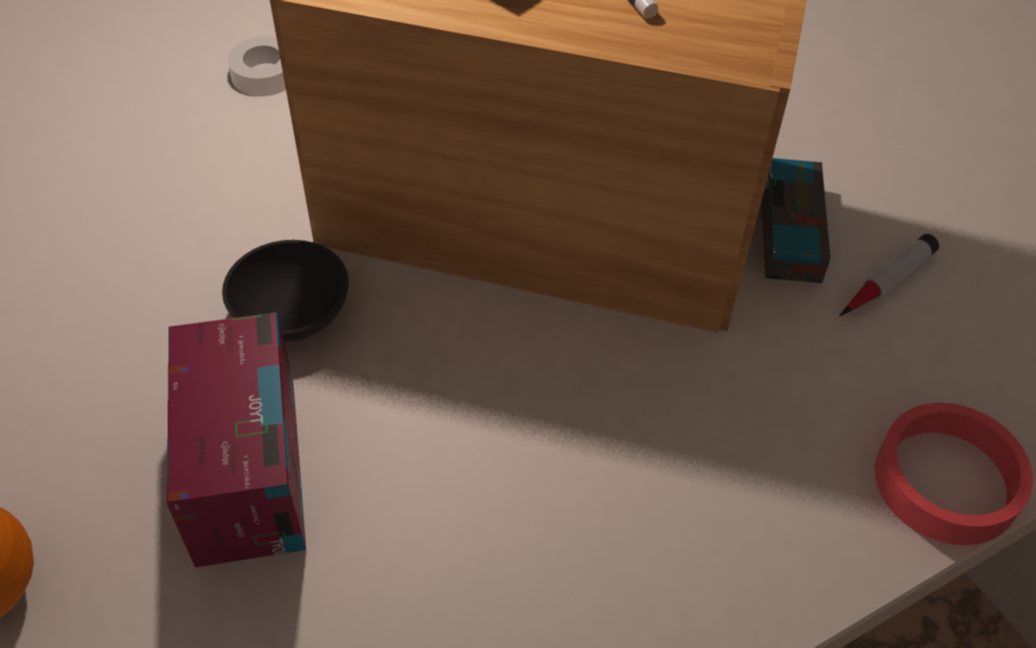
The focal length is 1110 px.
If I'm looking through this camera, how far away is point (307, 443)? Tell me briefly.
The camera is 28.7 in from point (307, 443).
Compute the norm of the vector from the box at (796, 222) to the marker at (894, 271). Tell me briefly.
Around 3.1 in.
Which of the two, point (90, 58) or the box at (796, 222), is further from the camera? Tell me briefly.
Point (90, 58).
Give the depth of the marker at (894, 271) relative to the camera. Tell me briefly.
Roughly 32.0 in.
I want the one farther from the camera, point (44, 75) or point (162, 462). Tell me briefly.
Point (44, 75) is farther.
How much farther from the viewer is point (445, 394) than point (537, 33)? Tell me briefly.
It's 3.9 in deeper.
